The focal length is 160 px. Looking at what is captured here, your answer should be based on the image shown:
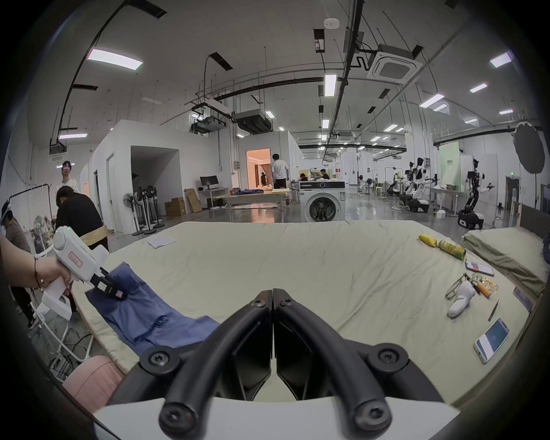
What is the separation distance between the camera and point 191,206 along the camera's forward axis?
5.196 metres

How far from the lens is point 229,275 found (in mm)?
533

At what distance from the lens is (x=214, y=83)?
4757 millimetres

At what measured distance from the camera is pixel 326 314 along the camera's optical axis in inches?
13.28

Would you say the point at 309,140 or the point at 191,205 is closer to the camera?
the point at 191,205

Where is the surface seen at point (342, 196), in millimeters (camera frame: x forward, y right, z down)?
(1917, 839, -293)

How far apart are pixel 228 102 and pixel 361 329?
7.761 m

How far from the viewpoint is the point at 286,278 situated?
49.9cm

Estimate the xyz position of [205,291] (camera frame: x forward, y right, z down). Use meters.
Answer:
(0.443, -0.215, 0.219)

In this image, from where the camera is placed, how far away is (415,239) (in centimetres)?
63.4

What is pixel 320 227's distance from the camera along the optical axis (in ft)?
3.261

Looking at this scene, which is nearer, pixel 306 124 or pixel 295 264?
pixel 295 264

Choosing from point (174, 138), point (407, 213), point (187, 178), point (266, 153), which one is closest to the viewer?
point (407, 213)

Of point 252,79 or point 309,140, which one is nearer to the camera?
point 252,79

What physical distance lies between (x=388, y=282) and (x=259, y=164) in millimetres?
7678

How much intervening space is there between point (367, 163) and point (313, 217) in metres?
7.070

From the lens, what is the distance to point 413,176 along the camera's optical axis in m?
3.682

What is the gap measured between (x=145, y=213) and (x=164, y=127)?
2858mm

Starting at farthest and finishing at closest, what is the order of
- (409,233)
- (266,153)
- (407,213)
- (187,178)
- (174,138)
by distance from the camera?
(266,153) → (187,178) → (174,138) → (407,213) → (409,233)

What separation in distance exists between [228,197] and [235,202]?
0.379 feet

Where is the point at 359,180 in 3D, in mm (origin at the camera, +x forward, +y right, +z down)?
(7033, 4074, -1944)

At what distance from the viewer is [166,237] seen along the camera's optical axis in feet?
3.003

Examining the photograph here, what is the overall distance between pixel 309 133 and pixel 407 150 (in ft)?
16.224
